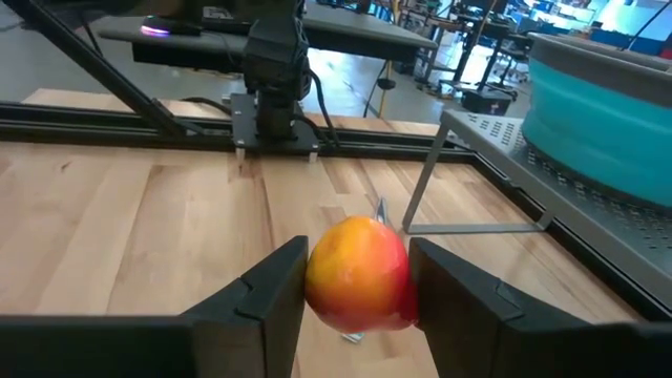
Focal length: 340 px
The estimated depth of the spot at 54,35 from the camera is 36.2 centimetres.
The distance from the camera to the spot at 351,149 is 54.9 centimetres.
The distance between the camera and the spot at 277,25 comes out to 42.5 centimetres.
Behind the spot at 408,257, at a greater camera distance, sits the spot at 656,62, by 20.0 centimetres.
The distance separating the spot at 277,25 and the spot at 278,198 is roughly 21.7 centimetres.
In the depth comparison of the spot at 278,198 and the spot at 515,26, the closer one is the spot at 278,198.
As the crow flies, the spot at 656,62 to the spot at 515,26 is 468.4 centimetres.
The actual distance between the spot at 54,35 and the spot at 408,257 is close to 45.4 centimetres.
